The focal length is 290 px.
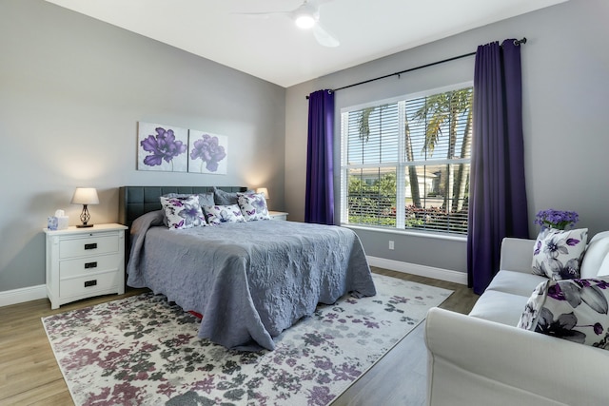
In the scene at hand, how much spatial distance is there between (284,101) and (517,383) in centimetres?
507

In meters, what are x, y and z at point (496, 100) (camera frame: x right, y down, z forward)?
(1.98, -1.06, 3.00)

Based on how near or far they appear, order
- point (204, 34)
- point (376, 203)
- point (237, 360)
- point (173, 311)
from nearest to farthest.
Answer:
1. point (237, 360)
2. point (173, 311)
3. point (204, 34)
4. point (376, 203)

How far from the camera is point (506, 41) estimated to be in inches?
118

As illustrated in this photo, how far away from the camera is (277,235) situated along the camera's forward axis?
8.70 ft

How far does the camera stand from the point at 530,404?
899mm

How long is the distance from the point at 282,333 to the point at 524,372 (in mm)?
1639

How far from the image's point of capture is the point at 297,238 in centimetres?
252

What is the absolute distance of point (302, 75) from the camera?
15.4ft

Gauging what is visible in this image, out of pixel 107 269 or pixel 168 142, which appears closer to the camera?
pixel 107 269

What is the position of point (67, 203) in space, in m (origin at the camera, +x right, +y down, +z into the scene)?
(-2.44, 0.00, 2.99)

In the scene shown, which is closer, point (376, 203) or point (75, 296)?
point (75, 296)

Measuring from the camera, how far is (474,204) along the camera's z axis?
316 cm

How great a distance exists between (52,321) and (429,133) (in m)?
4.28

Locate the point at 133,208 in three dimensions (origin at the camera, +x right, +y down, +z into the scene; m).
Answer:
(-1.93, 0.06, 3.29)

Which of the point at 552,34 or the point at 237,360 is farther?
the point at 552,34

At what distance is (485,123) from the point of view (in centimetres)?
307

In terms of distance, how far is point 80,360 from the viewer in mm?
1840

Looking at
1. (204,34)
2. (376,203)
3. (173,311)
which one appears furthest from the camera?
(376,203)

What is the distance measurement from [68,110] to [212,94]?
1742mm

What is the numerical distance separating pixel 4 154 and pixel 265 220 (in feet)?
8.50

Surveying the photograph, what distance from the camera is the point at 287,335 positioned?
2191 mm

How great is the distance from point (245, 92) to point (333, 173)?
189cm
